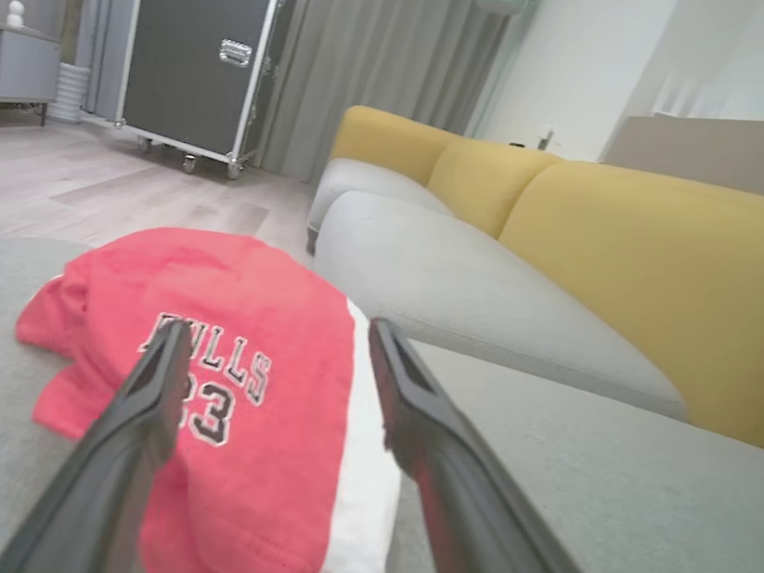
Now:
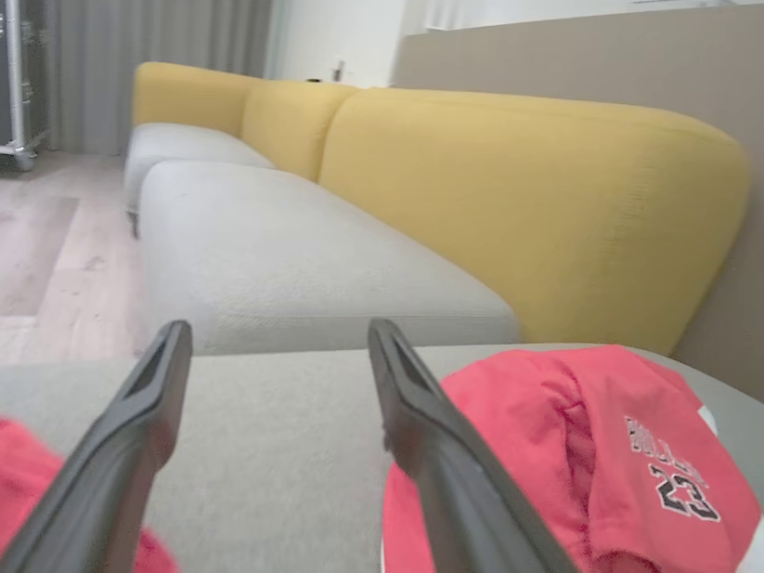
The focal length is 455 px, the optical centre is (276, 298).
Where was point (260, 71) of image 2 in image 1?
[461, 129]
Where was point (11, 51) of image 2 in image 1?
[252, 79]
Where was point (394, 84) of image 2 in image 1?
[604, 161]
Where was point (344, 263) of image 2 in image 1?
[511, 304]
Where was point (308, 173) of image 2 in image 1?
[489, 228]
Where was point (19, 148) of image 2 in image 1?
[233, 159]
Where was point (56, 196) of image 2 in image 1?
[251, 204]
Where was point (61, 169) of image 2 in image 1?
[259, 184]
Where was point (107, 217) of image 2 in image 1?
[288, 230]
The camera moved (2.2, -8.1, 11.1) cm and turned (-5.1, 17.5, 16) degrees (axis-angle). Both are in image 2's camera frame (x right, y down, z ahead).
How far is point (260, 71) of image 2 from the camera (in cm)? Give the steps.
In image 1: (461, 129)
Lens distortion: small
Without the rotation = (461, 129) rotated by (5.1, -17.5, -16) degrees = (262, 68)
Parallax in y = 68 - 71 = -3 px, too small to triangulate
Estimated depth ≈ 337.8 cm
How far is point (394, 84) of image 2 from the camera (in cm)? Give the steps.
In image 1: (604, 161)
Lens distortion: too large to triangulate
Estimated depth ≈ 178.8 cm
